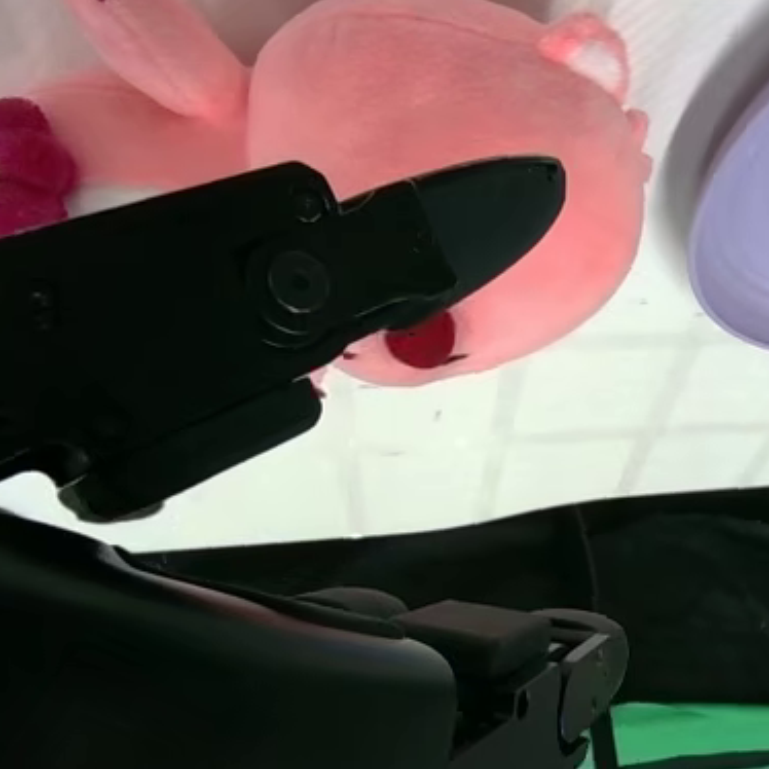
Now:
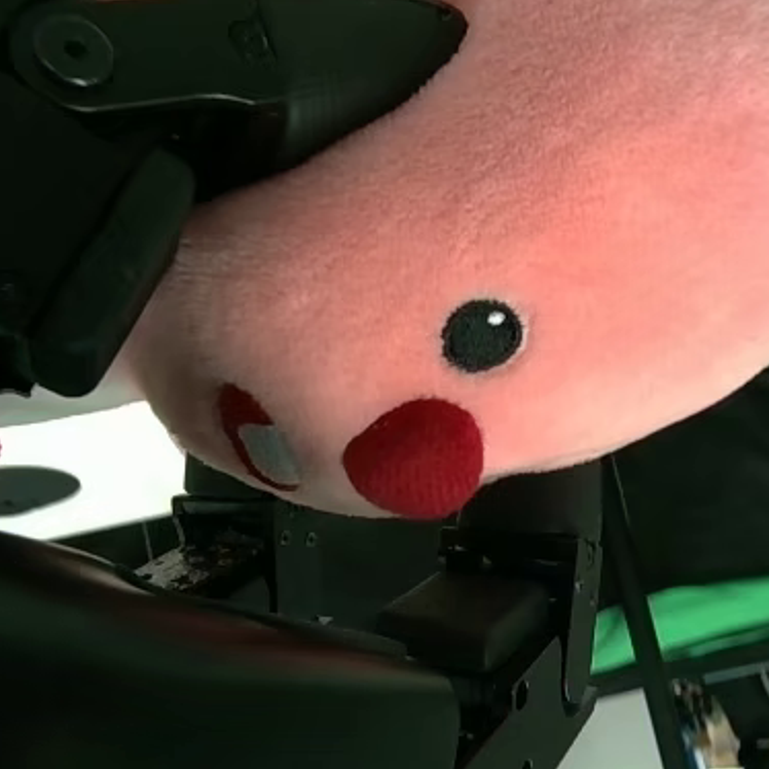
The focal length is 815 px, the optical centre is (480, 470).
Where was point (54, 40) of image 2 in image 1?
moved
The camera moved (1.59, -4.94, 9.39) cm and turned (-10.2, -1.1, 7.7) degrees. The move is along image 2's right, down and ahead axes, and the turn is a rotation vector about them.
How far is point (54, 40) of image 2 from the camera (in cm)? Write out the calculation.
In image 1: it moved, so can't triangulate
Depth ≈ 6.2 cm
